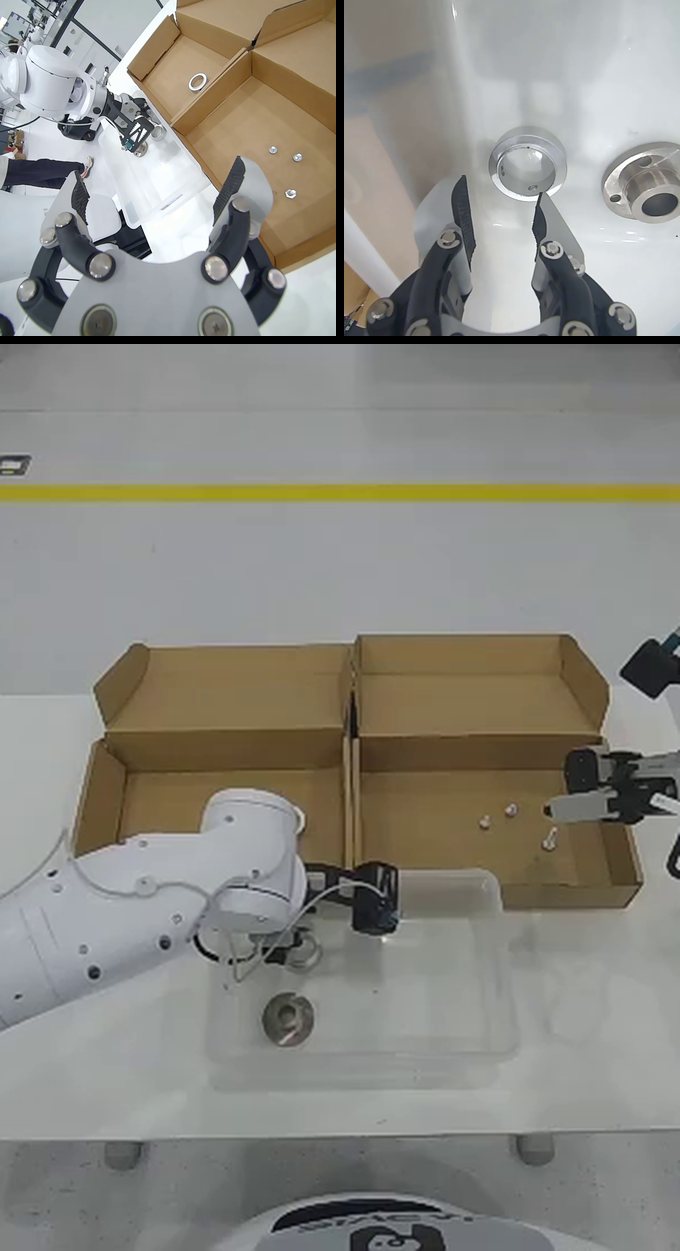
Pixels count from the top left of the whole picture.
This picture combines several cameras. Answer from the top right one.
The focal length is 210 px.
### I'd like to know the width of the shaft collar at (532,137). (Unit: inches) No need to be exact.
Somewhere near 2 in.

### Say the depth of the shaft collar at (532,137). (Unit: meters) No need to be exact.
Its depth is about 0.12 m.

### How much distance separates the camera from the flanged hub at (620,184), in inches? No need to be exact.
I'd say 5 in.

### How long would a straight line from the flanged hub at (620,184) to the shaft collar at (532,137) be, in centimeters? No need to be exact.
About 6 cm apart.

